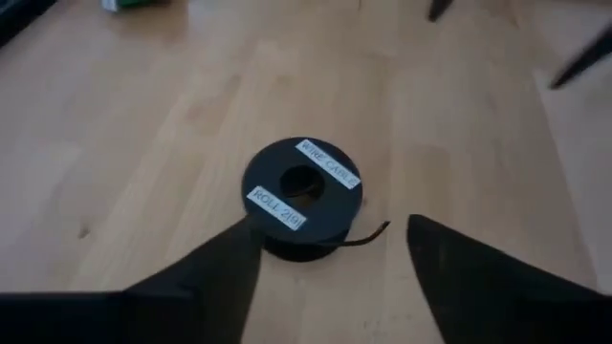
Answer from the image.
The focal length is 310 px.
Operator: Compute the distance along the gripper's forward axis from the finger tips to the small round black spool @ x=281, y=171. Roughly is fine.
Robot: 7 centimetres.
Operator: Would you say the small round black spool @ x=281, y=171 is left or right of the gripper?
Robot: Left.
